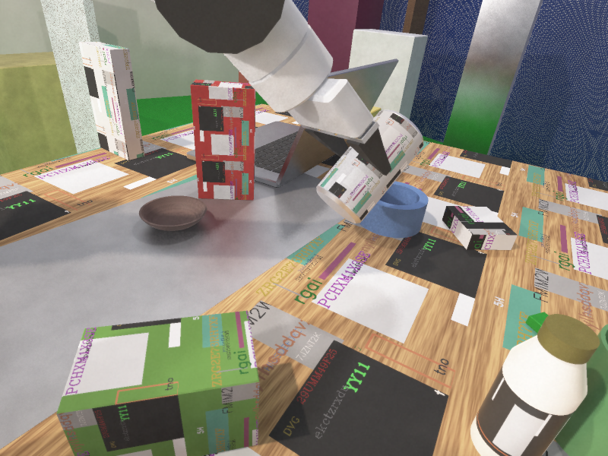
Say the depth of the box at (163, 388).
[a] 0.96 m
[b] 0.23 m
[c] 0.47 m
[d] 1.93 m
b
Can you tell me which is farther away, the bottle at (536, 390) or the bowl at (172, 212)?
[a] the bowl
[b] the bottle
a
What depth would a depth sensor at the camera report for the can at (362, 178)?
[a] 0.84 m
[b] 1.74 m
[c] 0.40 m
c
Is it the point at (317, 207) or the point at (585, 367) that's farther from the camera?
[a] the point at (585, 367)
[b] the point at (317, 207)
b
